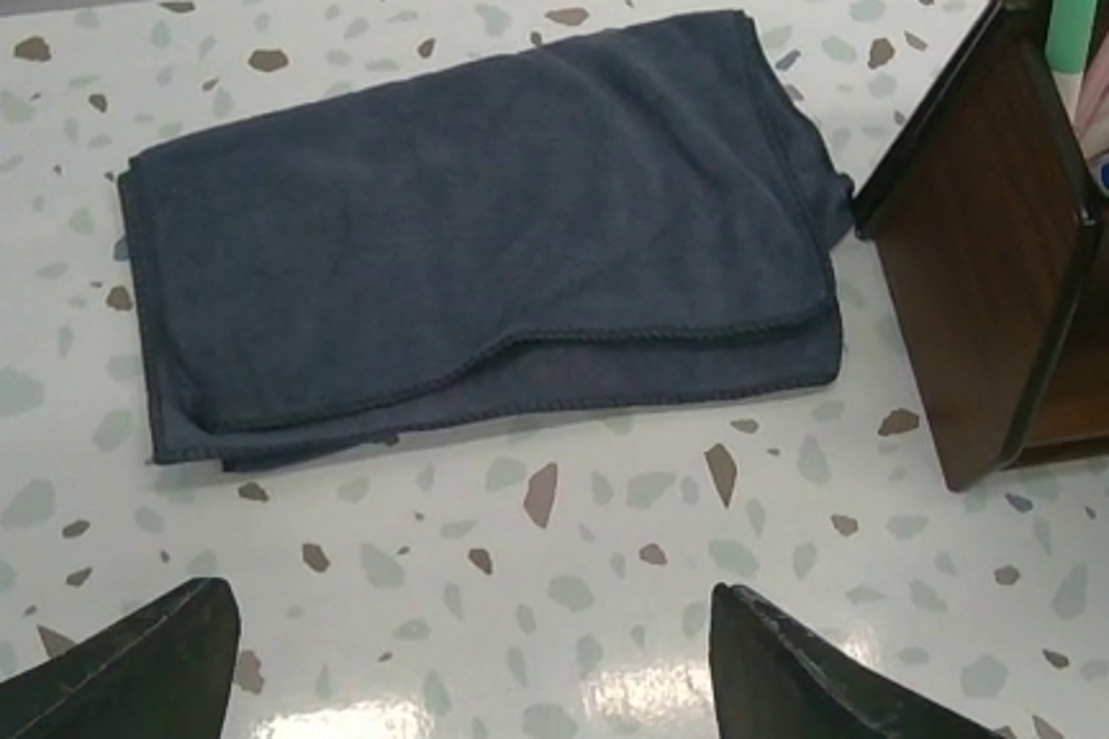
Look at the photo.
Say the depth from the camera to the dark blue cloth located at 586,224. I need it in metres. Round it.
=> about 0.43 metres
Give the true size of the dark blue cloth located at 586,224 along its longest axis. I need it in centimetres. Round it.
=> about 31 centimetres
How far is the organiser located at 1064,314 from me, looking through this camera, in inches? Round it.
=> about 12 inches
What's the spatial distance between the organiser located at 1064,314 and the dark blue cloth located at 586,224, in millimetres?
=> about 195 millimetres
